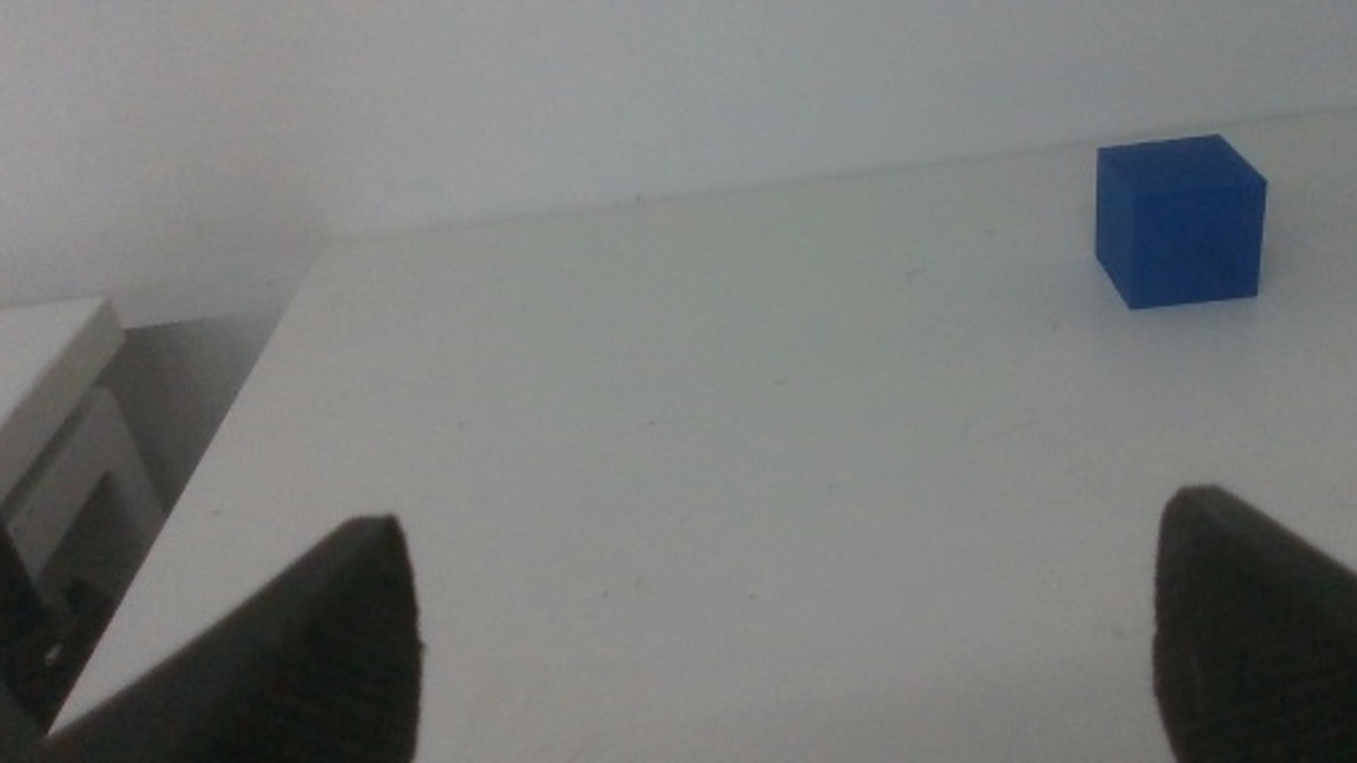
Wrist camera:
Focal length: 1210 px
1. Is the blue cube @ (1178, 186) wider than a width of 30mm?
Yes.
2. Which lateral direction should the blue cube @ (1178, 186) be displaced in so that it is horizontally centred in the frame, the camera remaining stationary?
left
